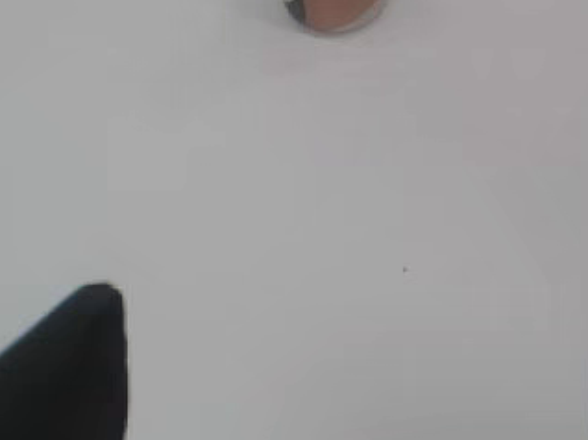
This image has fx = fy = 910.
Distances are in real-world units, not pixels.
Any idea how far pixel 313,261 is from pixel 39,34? 210mm.
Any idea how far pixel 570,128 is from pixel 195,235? 182mm.
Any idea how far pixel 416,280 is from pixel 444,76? 115mm.
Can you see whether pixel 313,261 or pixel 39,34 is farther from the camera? Pixel 39,34.
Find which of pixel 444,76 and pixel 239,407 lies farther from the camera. Pixel 444,76.
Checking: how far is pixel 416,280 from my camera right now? 392mm.
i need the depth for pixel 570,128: 423mm.
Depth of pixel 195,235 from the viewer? 417mm.
